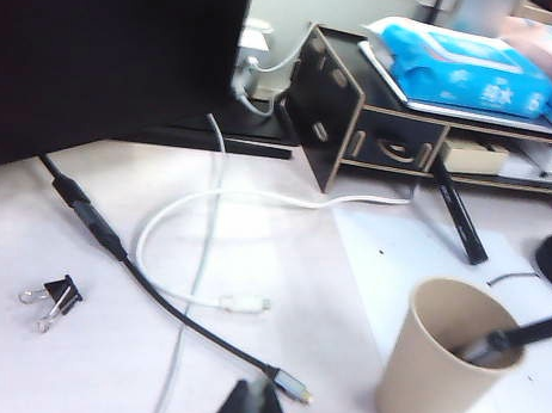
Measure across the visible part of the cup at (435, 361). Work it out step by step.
Actual span ~ 6.3 cm
Edge pixels: (394, 346), (496, 384)
Span in pixels = sqrt((496 - 394)**2 + (384 - 346)**2) = 109 px
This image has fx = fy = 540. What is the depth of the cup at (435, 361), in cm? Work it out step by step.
Depth = focal length * actual span / span in pixels = 540 * 6.3 / 109 = 31.2 cm
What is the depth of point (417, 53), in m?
0.544
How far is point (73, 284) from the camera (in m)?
0.355
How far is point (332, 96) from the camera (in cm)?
57.6
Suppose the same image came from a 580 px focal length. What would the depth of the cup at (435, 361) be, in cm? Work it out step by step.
Depth = focal length * actual span / span in pixels = 580 * 6.3 / 109 = 33.5 cm
